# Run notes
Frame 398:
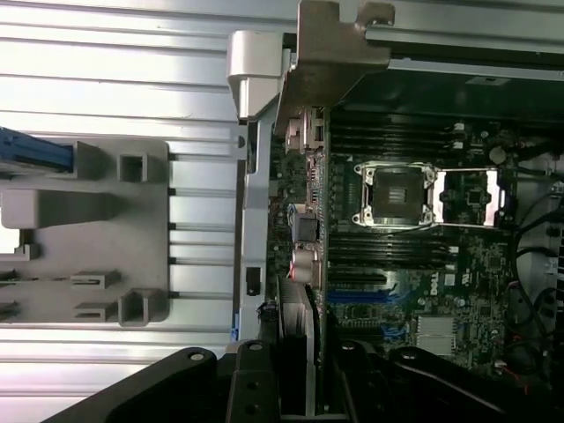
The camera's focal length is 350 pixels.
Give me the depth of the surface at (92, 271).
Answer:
388 mm
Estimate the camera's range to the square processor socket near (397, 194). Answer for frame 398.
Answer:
388 mm
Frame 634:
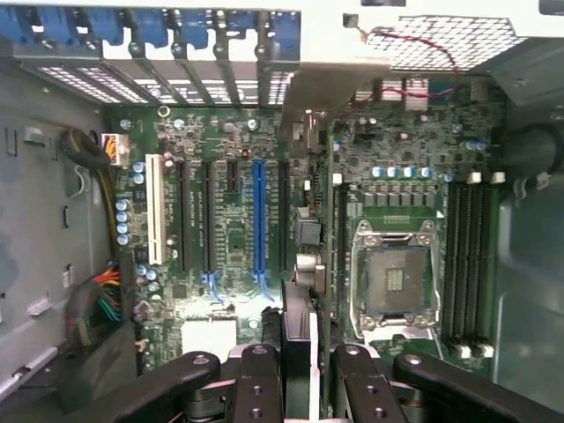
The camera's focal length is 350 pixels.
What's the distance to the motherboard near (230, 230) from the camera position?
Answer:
284 mm
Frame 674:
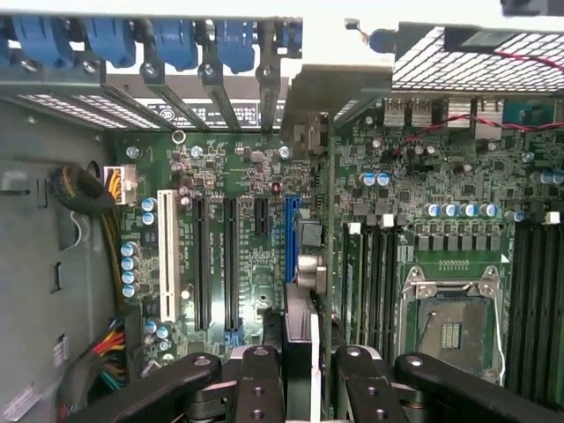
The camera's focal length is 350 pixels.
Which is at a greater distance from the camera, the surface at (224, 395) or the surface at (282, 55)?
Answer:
the surface at (282, 55)
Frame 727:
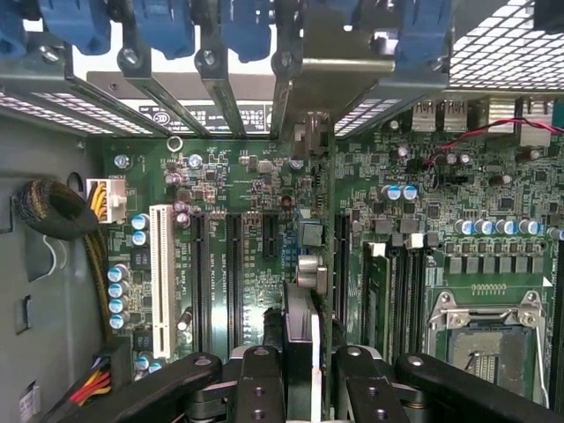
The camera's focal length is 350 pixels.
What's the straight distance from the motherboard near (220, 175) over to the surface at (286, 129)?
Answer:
52 mm
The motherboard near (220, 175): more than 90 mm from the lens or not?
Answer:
yes
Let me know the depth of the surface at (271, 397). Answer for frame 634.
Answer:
79 mm
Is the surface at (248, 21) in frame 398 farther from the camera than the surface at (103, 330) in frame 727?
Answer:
yes
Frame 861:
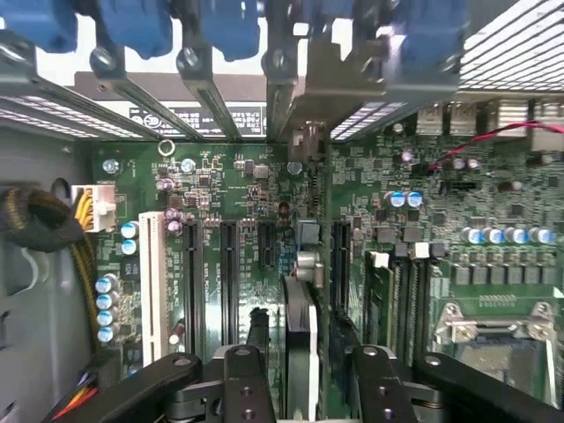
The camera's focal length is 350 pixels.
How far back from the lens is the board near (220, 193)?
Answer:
191 mm
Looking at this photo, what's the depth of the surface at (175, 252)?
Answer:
191 mm
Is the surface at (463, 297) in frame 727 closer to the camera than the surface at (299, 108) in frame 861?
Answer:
no
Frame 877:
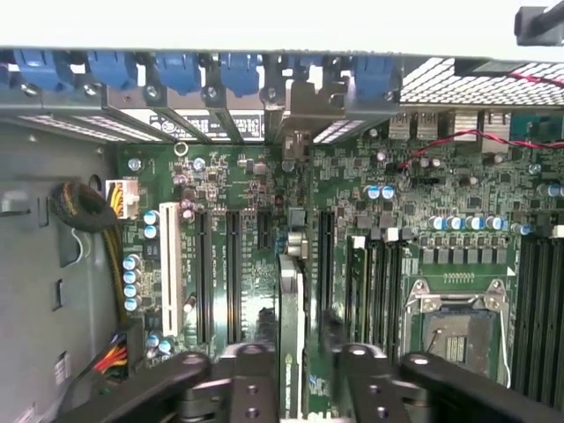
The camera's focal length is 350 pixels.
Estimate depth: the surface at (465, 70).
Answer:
101 mm
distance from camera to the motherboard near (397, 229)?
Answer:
217 mm
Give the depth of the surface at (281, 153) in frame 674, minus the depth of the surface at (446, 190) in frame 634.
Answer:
-61 mm
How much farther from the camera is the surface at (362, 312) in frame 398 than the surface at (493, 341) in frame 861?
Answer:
192 mm
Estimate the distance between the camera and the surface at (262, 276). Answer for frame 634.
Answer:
280 mm
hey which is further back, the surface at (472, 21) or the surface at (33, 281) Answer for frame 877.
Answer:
the surface at (33, 281)
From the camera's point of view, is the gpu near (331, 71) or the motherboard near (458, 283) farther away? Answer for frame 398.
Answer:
the motherboard
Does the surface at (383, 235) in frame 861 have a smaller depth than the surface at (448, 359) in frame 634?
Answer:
yes
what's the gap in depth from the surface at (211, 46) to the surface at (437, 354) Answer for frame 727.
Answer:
125 mm
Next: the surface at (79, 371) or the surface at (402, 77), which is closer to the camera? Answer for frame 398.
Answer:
the surface at (402, 77)
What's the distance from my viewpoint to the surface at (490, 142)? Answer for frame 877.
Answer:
205 mm
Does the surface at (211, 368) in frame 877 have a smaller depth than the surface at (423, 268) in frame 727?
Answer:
yes
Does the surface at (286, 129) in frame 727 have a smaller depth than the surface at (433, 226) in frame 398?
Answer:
yes
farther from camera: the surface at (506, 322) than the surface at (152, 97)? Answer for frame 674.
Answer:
yes
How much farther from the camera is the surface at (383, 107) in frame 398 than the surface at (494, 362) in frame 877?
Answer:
123 mm
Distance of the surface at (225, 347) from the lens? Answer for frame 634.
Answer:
288 mm
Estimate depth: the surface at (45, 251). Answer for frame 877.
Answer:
163 mm
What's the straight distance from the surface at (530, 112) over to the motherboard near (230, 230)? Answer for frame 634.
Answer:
246 mm
